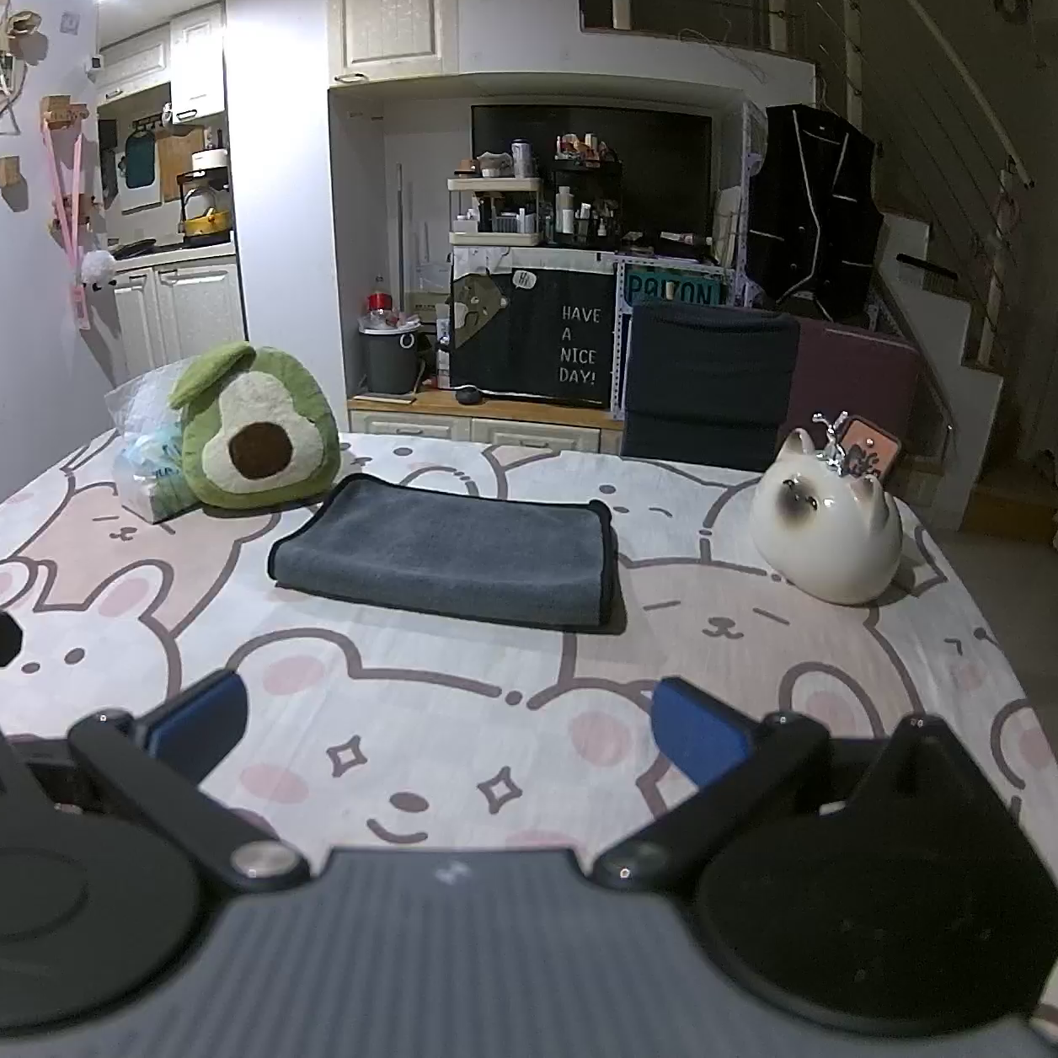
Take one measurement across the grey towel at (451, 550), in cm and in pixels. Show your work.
Physical size ~ 30.7 cm
Edges: (295, 533), (615, 569)
Apparent size = sqrt((615 - 295)**2 + (569 - 533)**2) = 322 px
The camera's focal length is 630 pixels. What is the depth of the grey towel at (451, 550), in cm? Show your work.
Depth = focal length * physical size / apparent size = 630 * 30.7 / 322 = 60.1 cm
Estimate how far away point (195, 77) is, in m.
1.888
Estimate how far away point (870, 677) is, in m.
0.425
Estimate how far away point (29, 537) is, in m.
0.647
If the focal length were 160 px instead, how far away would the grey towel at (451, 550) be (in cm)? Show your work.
Depth = focal length * physical size / apparent size = 160 * 30.7 / 322 = 15.3 cm
